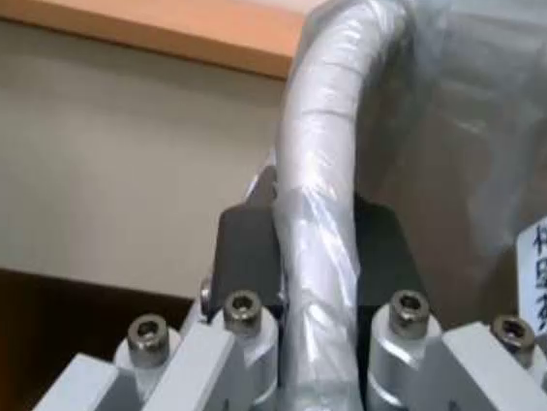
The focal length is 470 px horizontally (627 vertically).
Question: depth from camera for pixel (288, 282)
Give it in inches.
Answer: ~4.2 inches

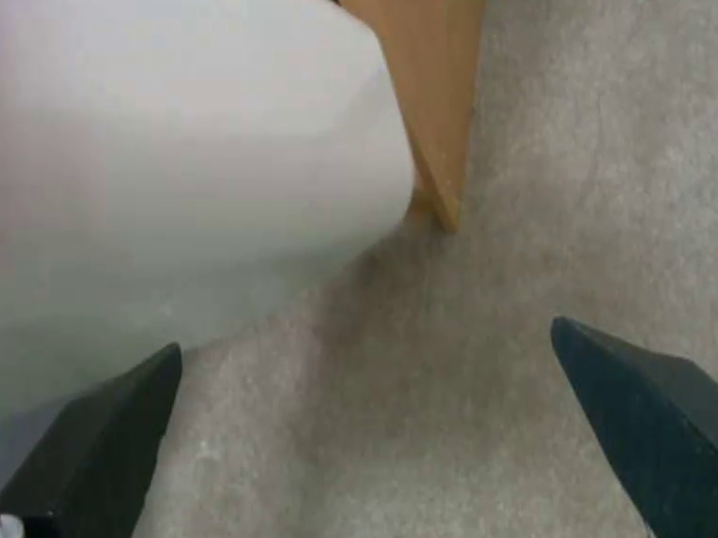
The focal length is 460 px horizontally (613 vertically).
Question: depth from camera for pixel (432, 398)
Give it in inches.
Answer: ~18.7 inches

